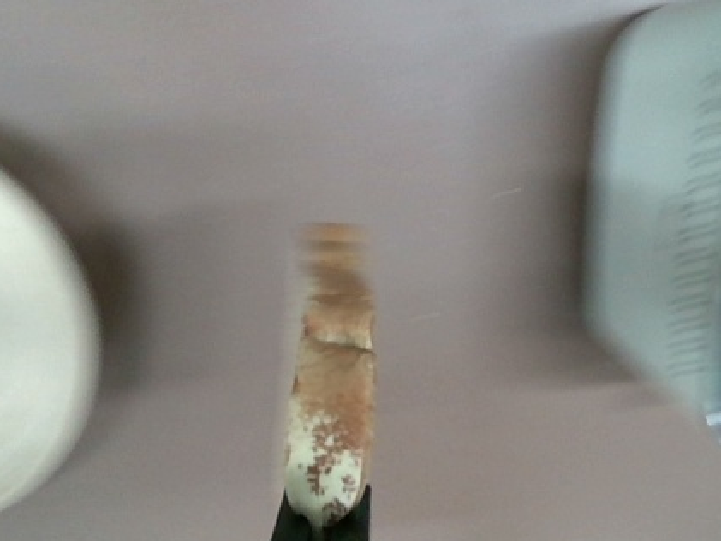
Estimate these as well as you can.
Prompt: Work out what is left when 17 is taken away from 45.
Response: 28

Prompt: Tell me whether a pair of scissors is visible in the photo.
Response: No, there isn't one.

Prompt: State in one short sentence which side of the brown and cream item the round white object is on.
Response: The round white object is to the left of the brown and cream item.

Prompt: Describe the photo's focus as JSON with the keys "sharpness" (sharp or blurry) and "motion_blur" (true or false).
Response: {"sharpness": "blurry", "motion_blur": true}

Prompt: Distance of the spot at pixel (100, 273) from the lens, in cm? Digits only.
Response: 48

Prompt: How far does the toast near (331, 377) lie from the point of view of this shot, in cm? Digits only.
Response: 16

